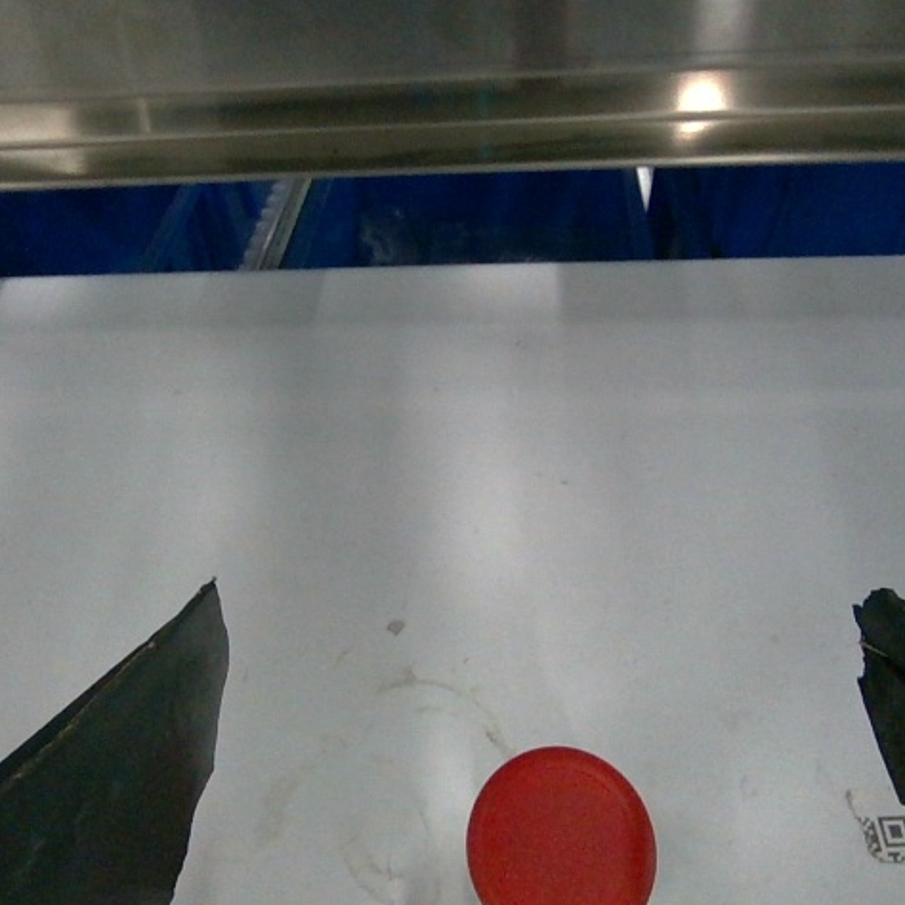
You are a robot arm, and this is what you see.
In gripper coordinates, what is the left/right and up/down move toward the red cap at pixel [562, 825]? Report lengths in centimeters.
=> 1.0 centimeters right, 7.0 centimeters down
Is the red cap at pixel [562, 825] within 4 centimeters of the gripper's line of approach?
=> No
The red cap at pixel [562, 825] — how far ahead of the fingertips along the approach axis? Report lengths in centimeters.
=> 2.0 centimeters
